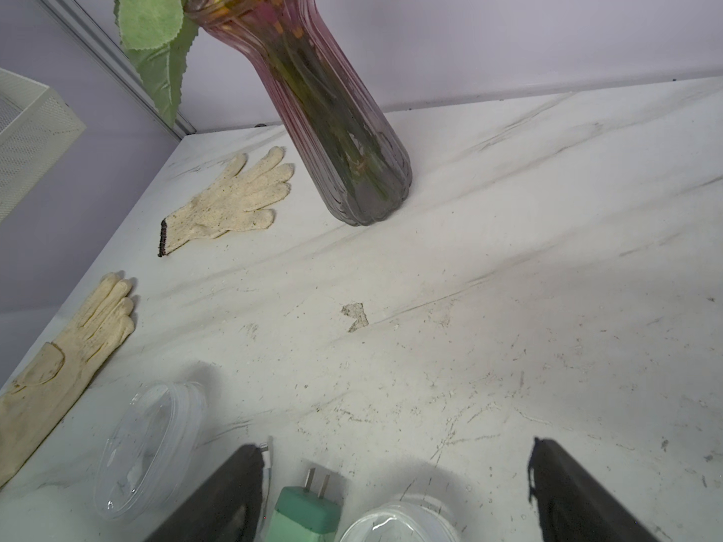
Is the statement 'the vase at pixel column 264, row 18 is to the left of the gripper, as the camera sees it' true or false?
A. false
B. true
B
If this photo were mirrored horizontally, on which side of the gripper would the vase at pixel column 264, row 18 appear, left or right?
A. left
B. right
B
